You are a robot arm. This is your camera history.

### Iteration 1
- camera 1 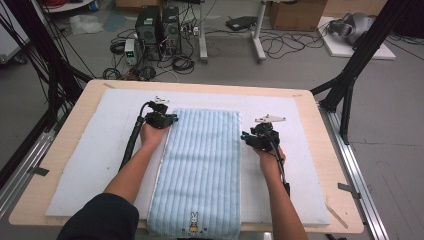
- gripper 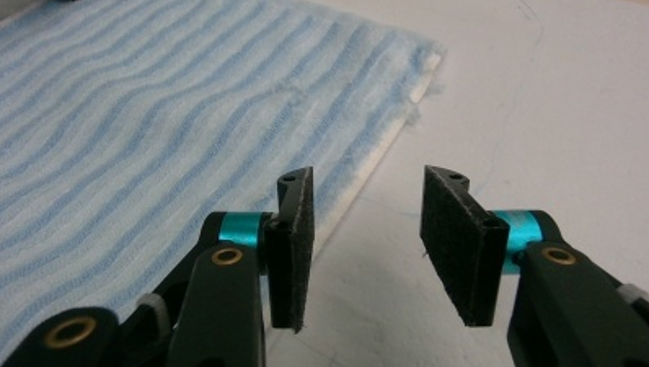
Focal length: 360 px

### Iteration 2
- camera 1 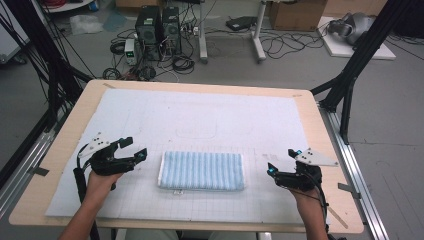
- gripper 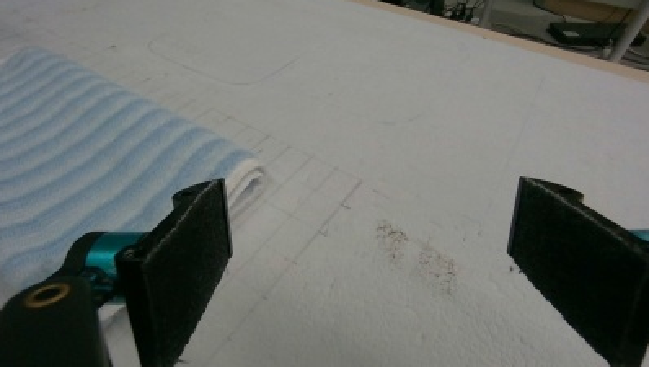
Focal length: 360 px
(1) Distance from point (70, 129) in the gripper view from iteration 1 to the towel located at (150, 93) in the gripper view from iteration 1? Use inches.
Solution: approx 1.7 inches
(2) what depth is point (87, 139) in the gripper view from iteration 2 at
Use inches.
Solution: It's about 9.8 inches away.
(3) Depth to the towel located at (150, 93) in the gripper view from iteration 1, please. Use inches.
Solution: Maybe 7.6 inches.
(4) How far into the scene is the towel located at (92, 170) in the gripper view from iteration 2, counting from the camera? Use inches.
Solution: Approximately 9.0 inches.
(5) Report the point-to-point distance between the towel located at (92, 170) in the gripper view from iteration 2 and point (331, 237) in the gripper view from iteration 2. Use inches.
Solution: It's about 6.3 inches.
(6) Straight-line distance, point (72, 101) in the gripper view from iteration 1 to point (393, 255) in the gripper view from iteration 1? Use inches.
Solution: Approximately 7.4 inches.
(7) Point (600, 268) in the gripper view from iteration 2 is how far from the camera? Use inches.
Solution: 2.7 inches or so.
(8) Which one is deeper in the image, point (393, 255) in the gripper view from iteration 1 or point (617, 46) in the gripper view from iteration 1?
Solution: Looks like point (617, 46) in the gripper view from iteration 1.
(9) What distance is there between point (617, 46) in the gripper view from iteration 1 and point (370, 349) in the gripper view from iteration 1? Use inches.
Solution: Looks like 8.2 inches.
